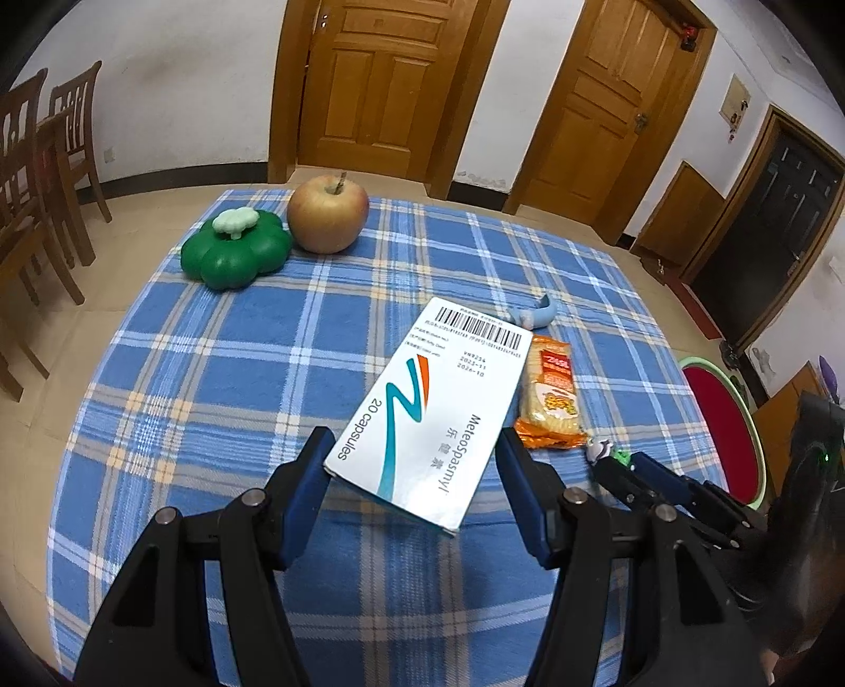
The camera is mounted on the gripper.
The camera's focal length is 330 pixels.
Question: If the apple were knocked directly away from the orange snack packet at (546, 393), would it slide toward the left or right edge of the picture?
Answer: Left

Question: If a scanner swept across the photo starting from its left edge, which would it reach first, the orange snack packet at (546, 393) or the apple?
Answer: The apple

